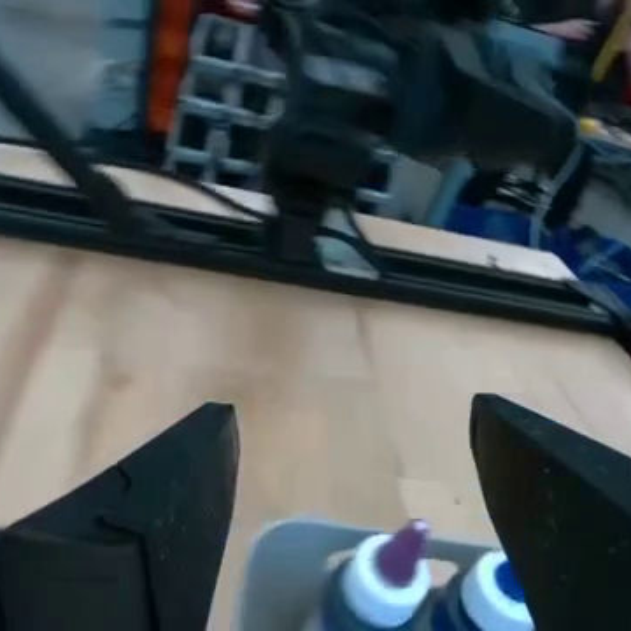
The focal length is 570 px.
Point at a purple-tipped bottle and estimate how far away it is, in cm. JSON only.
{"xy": [379, 584], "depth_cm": 19.2}
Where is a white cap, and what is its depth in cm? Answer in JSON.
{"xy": [493, 596], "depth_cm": 20.1}
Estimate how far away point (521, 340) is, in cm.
54.4
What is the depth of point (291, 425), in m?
0.380
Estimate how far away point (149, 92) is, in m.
2.247
